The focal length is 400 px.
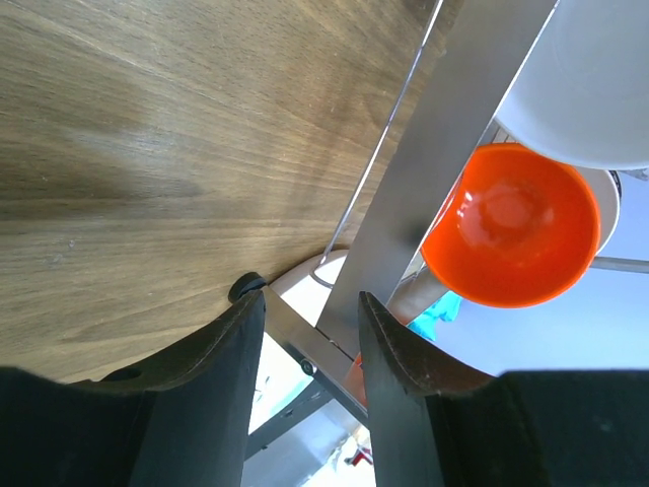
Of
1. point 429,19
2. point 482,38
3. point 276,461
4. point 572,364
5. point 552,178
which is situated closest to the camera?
point 482,38

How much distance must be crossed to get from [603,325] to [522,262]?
0.71 metres

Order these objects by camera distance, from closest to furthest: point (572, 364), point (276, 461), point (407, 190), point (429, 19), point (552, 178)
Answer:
point (407, 190), point (429, 19), point (552, 178), point (276, 461), point (572, 364)

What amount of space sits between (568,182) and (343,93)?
142 millimetres

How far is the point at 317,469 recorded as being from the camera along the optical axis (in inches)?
40.56

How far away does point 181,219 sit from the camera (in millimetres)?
168

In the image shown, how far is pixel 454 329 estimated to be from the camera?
0.97 m

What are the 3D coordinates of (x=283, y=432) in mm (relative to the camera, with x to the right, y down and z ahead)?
(-57, 240, 514)

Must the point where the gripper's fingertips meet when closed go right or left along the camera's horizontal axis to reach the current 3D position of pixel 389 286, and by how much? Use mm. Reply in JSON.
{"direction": "right", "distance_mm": 35}

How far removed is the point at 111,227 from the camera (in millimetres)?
144

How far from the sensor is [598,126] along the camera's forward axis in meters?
0.16

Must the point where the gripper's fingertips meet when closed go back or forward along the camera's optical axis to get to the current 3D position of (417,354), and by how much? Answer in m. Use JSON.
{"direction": "back", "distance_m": 0.064}

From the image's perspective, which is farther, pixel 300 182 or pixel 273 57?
pixel 300 182

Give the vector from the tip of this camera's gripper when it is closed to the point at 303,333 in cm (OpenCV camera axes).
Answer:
(-0.6, 2.7, 6.4)

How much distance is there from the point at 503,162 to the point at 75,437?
259 millimetres

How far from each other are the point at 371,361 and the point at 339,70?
0.467 ft

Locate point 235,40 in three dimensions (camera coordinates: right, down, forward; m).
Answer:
(-0.032, -0.073, 0.137)

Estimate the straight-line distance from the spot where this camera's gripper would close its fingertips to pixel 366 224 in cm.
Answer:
5.1

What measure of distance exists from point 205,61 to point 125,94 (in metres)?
0.03

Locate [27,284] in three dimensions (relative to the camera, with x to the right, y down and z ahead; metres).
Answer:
(-0.101, 0.012, 0.133)

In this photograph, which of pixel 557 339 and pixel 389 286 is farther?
pixel 557 339

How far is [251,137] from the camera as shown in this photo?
17.0 centimetres

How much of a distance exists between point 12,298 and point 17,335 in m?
0.02

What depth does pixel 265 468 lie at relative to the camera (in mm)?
565

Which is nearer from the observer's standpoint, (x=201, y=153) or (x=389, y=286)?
(x=201, y=153)

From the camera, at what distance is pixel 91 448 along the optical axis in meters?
0.04

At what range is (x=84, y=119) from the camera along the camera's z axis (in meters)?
0.12
